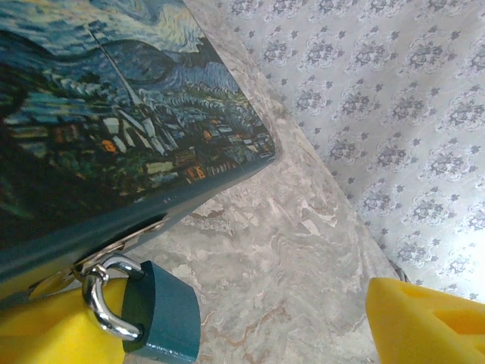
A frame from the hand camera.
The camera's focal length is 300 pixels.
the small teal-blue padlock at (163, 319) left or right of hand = left
